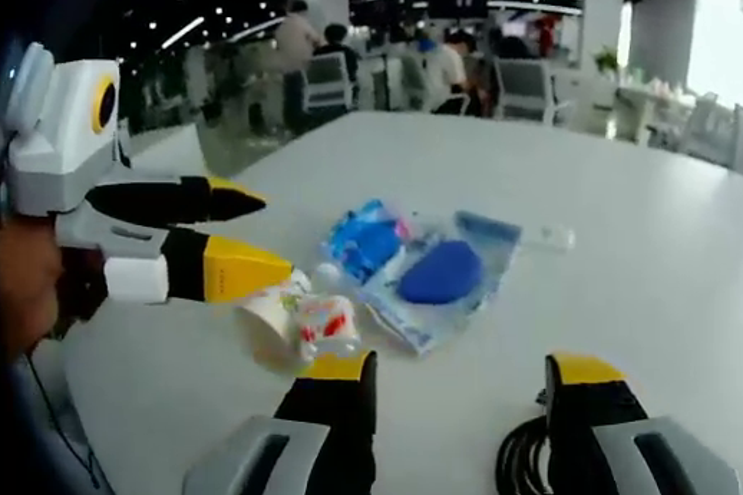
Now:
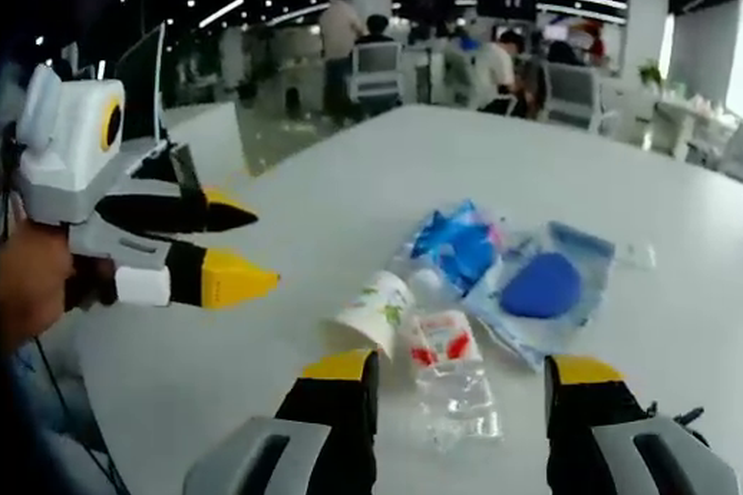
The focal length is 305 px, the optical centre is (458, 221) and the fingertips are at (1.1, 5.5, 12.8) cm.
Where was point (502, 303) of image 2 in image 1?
[399, 291]
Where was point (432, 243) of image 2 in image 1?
[336, 239]
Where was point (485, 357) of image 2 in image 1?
[364, 338]
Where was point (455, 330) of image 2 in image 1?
[333, 312]
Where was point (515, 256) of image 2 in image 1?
[419, 246]
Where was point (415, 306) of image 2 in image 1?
[311, 294]
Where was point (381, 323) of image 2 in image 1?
[279, 310]
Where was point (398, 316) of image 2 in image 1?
[295, 303]
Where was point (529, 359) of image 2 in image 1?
[413, 341]
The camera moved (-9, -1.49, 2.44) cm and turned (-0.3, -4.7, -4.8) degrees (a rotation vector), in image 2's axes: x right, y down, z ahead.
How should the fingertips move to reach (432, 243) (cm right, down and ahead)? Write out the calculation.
Match in image 1: (336, 239)
Lens distortion: too large to triangulate
Depth by eye ≈ 32.6 cm
Right of the camera = (x - centre x) · depth / focal length = (432 - 458) · 32.6 / 305 = -2.8 cm
Down from the camera = (y - centre y) · depth / focal length = (243 - 221) · 32.6 / 305 = 2.4 cm
Offset = (right, down, depth) - fingertips = (-2.8, 2.4, 32.6) - (1.1, 5.5, 12.8) = (-3.9, -3.1, 19.8) cm
Between the fingers? no
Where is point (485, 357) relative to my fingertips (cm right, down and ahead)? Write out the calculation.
Match in image 1: (364, 338)
Lens distortion: too large to triangulate
Depth by eye ≈ 25.8 cm
Right of the camera ≈ 2.5 cm
Down from the camera ≈ 12.5 cm
Offset = (right, down, depth) - fingertips = (2.5, 12.5, 25.8) - (1.1, 5.5, 12.8) = (1.4, 7.0, 13.0) cm
Between the fingers? no
